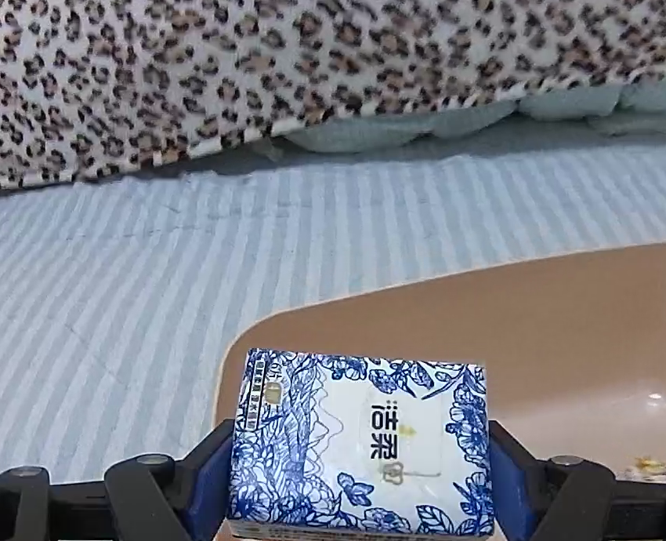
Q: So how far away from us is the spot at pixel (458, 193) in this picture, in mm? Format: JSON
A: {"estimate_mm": 606}
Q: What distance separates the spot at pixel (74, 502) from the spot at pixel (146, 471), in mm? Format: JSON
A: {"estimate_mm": 14}
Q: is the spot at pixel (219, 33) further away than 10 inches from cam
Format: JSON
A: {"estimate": true}
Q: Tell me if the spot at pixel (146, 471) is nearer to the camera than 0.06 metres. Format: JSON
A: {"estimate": false}
